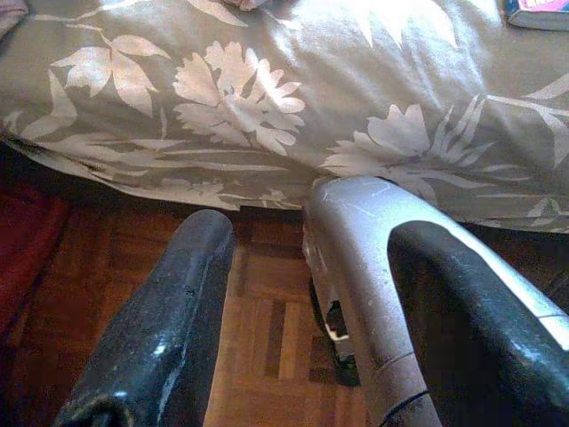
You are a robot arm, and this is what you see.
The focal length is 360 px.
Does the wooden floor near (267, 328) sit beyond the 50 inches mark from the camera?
no
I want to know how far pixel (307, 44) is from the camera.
10.4 inches
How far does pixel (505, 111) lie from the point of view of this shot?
10.9 inches
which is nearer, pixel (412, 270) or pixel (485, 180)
pixel (412, 270)
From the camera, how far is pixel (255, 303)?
24.9 inches
